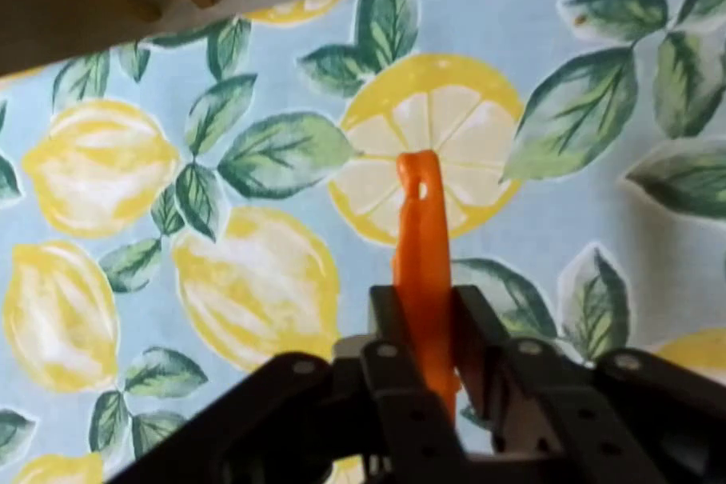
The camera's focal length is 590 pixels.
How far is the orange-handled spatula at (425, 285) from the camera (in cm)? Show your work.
Actual size ≈ 1.5 cm
Endpoints: (395, 288), (450, 284)
Size in pixels = √((450 - 395)² + (288 - 284)²) = 55 px
Depth = focal length · actual size / size in pixels = 590 · 1.5 / 55 = 16.1 cm
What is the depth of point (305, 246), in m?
0.24
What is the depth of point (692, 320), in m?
0.19
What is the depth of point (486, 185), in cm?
21.7
